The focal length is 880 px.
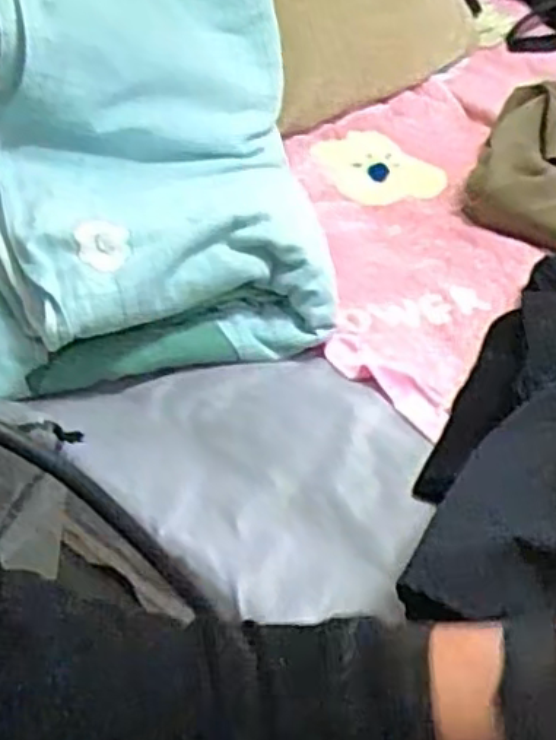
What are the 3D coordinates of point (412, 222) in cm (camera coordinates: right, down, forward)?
(12.5, -13.7, 81.4)

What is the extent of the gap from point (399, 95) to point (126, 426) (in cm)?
55.1

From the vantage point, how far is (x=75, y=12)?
2.486 ft

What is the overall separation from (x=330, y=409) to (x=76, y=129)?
33.7 cm

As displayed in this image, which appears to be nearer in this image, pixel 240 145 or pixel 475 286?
pixel 475 286

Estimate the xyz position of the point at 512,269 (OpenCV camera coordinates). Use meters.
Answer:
(0.200, -0.086, 0.742)

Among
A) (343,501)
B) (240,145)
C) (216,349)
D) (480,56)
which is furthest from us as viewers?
(480,56)

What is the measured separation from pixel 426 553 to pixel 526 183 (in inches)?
17.25

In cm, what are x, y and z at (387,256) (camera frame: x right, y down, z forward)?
(9.8, -10.2, 78.3)

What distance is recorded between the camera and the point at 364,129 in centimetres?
95.3

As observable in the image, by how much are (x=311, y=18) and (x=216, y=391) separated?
557 mm

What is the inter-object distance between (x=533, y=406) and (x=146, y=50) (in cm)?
48.3

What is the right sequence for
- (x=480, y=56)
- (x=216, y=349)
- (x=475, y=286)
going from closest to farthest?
(x=216, y=349) < (x=475, y=286) < (x=480, y=56)

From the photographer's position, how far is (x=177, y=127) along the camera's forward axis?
800 mm

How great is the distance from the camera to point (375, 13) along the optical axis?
100.3 cm

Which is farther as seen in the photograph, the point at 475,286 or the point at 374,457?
the point at 475,286

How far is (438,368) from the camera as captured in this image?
66.1cm

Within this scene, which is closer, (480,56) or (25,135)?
(25,135)

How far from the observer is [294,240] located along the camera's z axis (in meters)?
0.655

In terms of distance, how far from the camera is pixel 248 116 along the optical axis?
837 mm

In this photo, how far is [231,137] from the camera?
823mm

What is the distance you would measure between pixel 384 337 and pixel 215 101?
301 mm

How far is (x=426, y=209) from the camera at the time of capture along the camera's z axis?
32.56 inches
